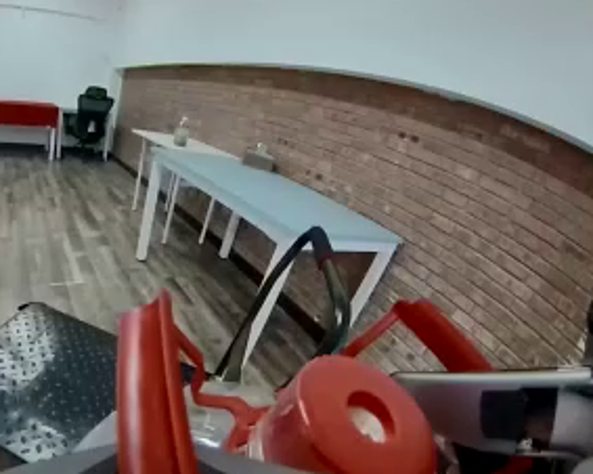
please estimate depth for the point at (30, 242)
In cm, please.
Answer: Roughly 147.9 centimetres
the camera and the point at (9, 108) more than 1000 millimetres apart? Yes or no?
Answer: Yes
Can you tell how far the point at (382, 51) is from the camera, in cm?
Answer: Roughly 156.8 centimetres
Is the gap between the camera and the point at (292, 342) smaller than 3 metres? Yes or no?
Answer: Yes
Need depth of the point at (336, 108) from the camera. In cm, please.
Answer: Roughly 185.4 centimetres
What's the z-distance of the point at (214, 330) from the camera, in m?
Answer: Roughly 1.545 metres
